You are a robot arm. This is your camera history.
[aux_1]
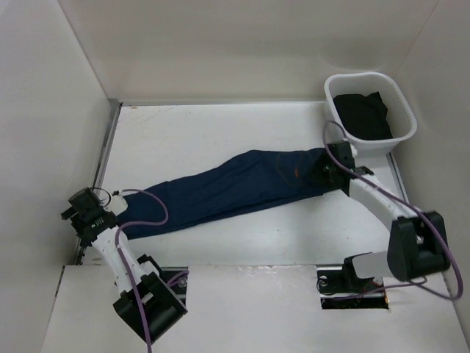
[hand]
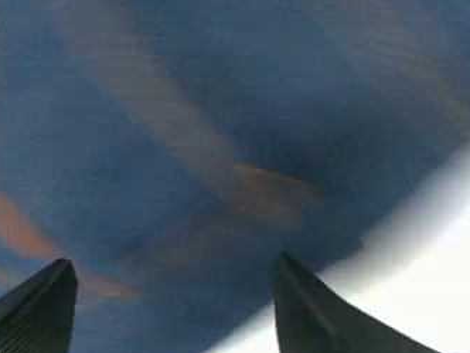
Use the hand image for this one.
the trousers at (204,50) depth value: 18.2 cm
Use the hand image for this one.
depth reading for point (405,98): 17.3 cm
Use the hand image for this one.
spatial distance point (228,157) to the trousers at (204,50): 3.6 cm
